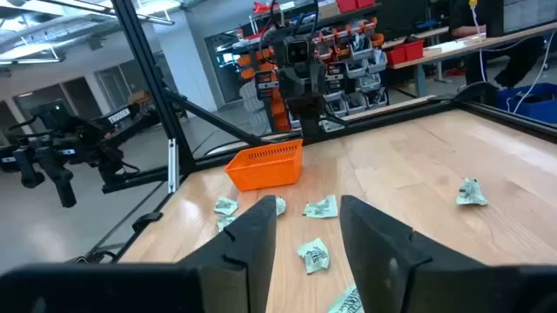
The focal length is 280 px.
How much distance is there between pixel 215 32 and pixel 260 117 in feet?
10.350

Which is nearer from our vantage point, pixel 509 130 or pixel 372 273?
pixel 372 273

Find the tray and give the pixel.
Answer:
[265, 163]

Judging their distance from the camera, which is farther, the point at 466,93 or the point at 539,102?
the point at 539,102

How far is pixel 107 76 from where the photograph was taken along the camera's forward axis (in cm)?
491.4

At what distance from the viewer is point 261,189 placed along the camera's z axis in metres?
0.568

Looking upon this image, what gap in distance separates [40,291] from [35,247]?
11.755ft

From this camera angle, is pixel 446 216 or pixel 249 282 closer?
pixel 249 282

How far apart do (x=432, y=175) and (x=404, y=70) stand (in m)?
2.347

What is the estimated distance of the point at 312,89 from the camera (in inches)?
20.93

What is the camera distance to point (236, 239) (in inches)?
2.72

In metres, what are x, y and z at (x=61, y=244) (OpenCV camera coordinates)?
(-2.002, 0.773, 2.550)

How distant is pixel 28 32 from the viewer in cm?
421.3

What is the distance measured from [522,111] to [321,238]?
8.782 feet

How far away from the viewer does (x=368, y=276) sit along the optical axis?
0.081 metres

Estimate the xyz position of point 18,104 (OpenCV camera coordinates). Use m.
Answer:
(-4.410, -0.931, 4.709)

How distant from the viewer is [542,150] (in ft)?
1.402

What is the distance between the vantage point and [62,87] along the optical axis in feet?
15.742
